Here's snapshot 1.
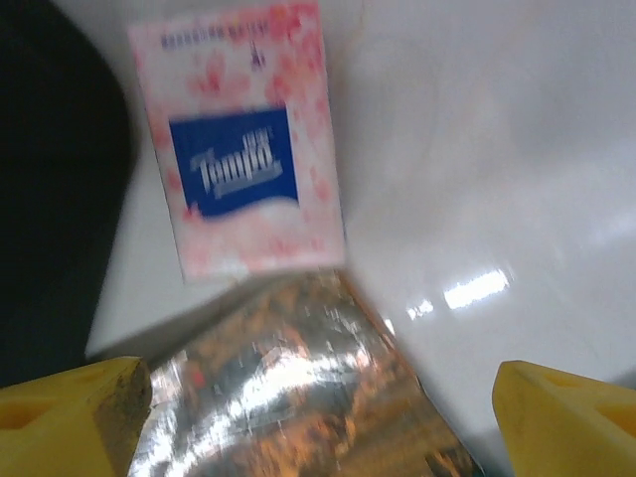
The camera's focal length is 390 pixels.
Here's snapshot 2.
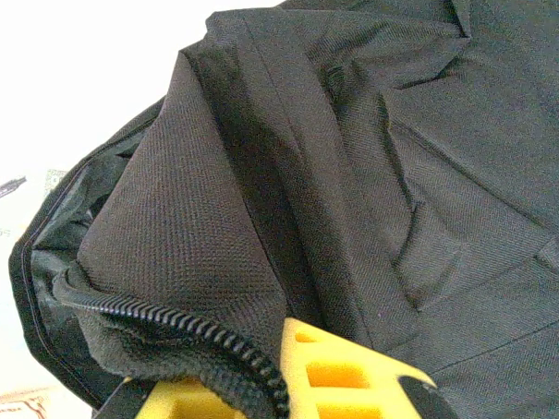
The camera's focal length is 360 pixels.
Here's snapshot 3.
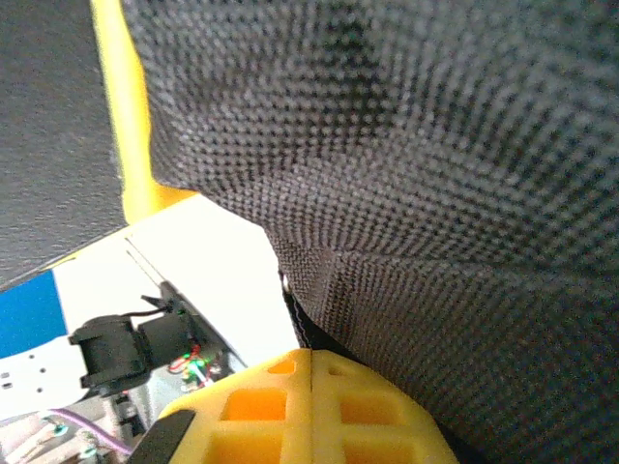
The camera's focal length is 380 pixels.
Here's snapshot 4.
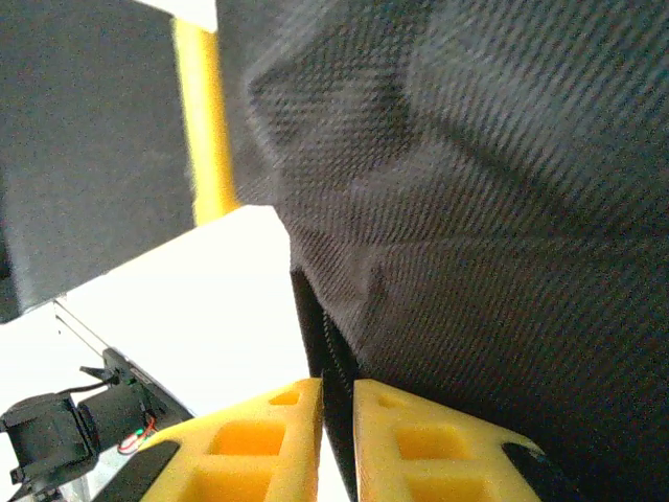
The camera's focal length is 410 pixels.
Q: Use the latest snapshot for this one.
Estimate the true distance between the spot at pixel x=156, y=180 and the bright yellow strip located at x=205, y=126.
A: ~12 millimeters
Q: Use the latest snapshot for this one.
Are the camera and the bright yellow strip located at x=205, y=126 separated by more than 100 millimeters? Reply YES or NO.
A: NO
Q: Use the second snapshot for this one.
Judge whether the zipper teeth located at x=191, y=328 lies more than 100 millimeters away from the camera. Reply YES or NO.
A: NO
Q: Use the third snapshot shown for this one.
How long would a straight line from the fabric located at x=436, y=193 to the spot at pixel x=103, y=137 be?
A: Best guess: 46 millimeters.
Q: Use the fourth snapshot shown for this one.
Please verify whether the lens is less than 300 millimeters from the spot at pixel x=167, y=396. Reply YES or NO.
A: NO
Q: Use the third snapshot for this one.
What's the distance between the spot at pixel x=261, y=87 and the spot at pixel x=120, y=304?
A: Estimated: 831 millimeters.
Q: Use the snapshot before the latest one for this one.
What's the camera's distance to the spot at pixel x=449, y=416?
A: 60 millimeters from the camera.
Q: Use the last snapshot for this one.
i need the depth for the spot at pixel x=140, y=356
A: I'd estimate 483 millimeters.
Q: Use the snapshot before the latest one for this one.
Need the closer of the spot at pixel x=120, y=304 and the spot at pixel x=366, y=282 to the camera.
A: That would be the spot at pixel x=366, y=282.
